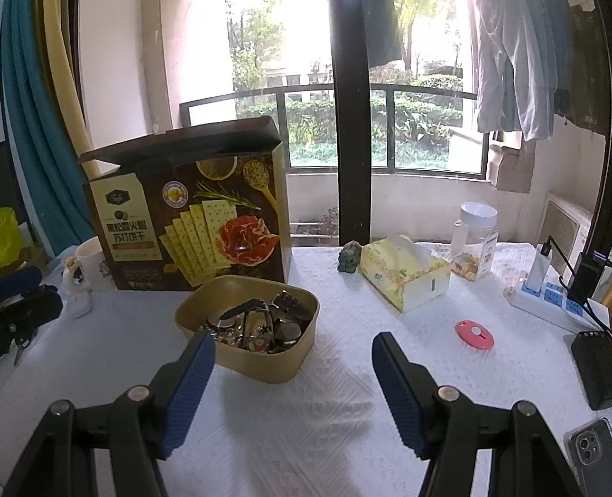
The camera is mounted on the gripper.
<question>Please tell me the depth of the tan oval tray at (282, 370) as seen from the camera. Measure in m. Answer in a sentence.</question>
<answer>Relative to the camera, the tan oval tray at (282, 370) sits at a depth of 0.28 metres.</answer>
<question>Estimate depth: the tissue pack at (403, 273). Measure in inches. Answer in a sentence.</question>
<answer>The tissue pack at (403, 273) lies at roughly 15 inches from the camera.</answer>
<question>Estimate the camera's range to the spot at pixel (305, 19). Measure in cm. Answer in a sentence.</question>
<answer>The z-distance from the camera to the spot at pixel (305, 19) is 167 centimetres.</answer>
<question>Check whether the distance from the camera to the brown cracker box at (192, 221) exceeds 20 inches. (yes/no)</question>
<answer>no</answer>
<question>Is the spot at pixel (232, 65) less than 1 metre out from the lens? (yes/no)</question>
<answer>no</answer>
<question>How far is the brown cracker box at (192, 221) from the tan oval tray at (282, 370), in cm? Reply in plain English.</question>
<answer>Straight-line distance, the brown cracker box at (192, 221) to the tan oval tray at (282, 370): 24 centimetres.</answer>
